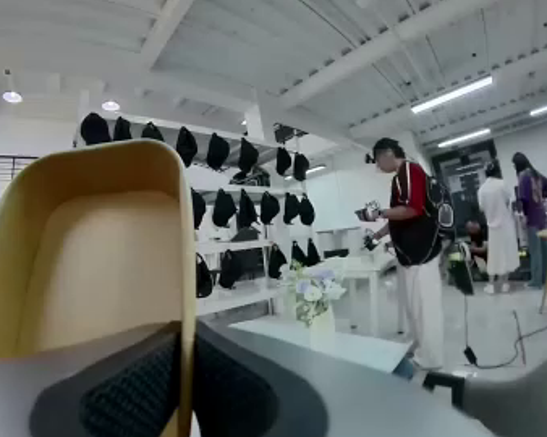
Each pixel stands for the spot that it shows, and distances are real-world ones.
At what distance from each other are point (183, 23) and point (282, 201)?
1721mm

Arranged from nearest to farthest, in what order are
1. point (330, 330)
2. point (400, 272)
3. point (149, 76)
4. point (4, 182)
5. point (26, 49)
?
1. point (330, 330)
2. point (26, 49)
3. point (149, 76)
4. point (400, 272)
5. point (4, 182)

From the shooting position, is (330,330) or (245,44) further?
(245,44)

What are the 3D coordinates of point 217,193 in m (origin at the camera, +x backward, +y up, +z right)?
(-1.590, 0.166, -0.361)

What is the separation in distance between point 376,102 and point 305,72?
1582mm

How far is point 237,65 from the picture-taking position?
7.682 feet

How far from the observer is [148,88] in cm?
192.0

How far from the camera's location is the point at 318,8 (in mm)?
1788

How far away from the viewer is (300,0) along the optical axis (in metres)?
1.673

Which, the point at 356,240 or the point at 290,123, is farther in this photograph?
the point at 356,240

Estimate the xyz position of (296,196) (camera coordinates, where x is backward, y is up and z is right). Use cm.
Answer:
(-218.6, 18.6, 20.5)

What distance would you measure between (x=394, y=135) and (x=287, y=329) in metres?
5.030

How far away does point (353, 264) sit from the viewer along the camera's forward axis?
1909 millimetres

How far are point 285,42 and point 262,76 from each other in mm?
559

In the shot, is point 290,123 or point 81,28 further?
point 290,123

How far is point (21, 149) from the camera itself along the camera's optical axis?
4.037m

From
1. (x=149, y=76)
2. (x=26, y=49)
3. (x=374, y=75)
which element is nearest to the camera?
(x=26, y=49)

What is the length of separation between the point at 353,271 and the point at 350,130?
3452mm

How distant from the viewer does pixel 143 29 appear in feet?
4.946

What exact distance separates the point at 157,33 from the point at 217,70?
92.7cm

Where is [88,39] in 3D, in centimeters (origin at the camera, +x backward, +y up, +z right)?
(-133.8, 154.8, -142.8)

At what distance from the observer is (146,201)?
153 mm

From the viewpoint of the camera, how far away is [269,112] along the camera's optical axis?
9.547ft
